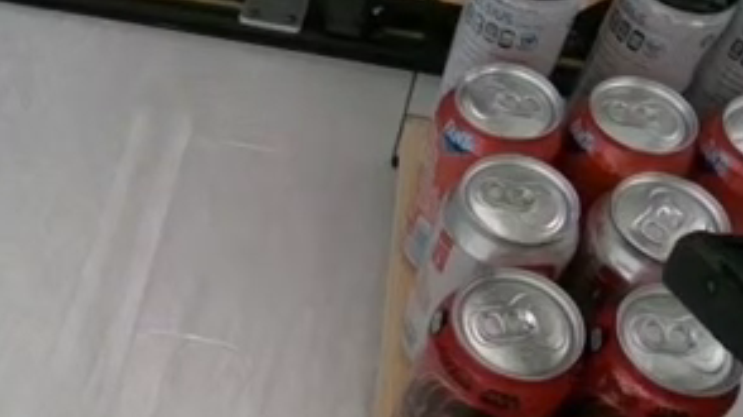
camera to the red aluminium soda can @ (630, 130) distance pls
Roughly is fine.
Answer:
About 40 centimeters.
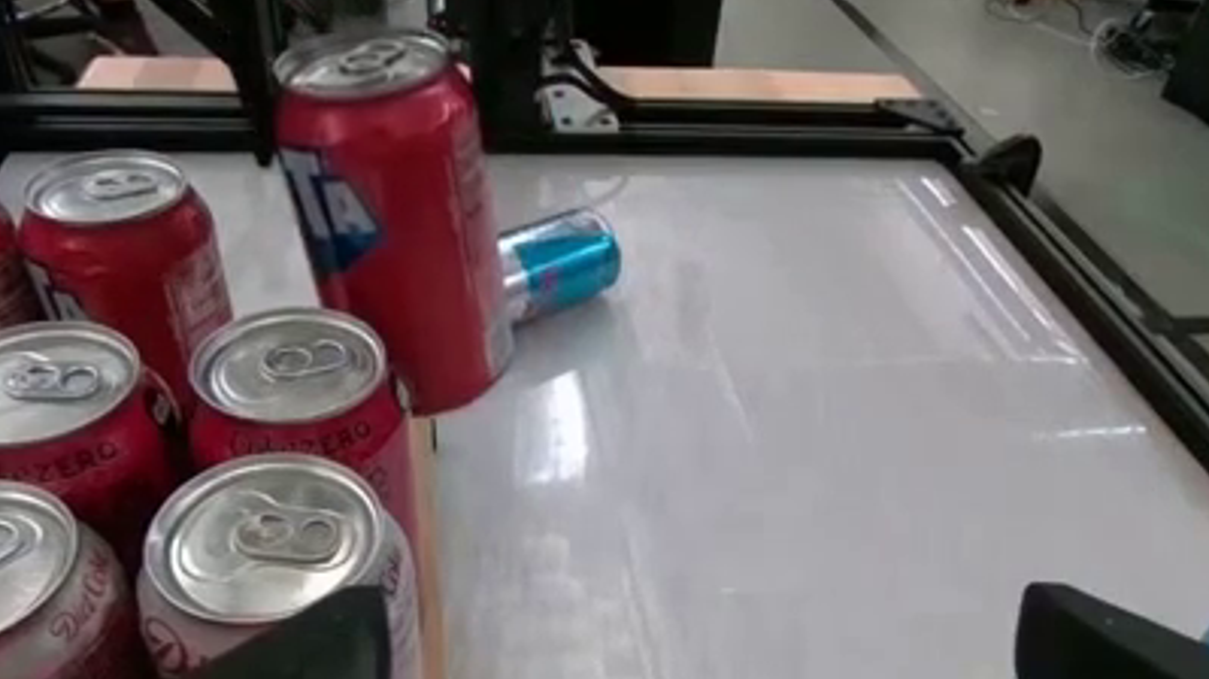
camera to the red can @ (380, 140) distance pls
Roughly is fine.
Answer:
About 27 centimeters.
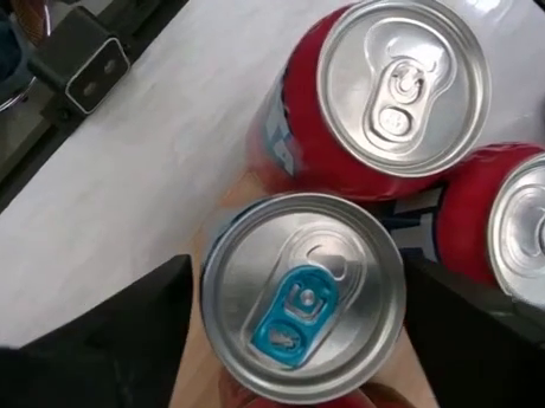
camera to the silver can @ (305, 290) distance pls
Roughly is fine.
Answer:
About 10 centimeters.
